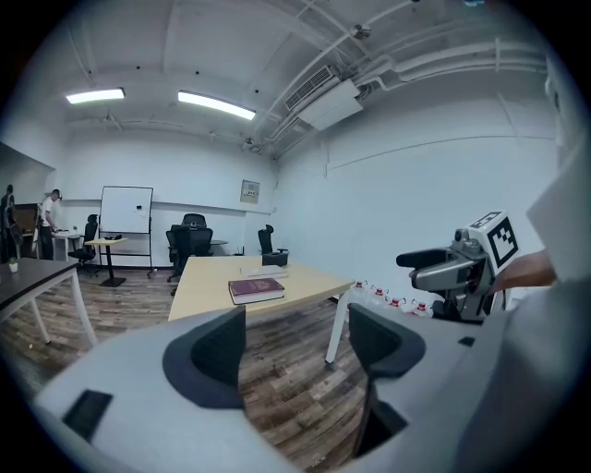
Which is closer: pixel (379, 159), pixel (233, 168)?

pixel (379, 159)

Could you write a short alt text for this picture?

A fisheye view past gripper jaws of a white-walled office with tables, black chairs and a whiteboard.

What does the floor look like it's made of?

It looks like wooden planks, or a covering made to resemble them.

closest to cam between the red book at (257, 290) and pixel (314, 114)?

the red book at (257, 290)

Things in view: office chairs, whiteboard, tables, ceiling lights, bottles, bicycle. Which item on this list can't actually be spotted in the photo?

Bicycle

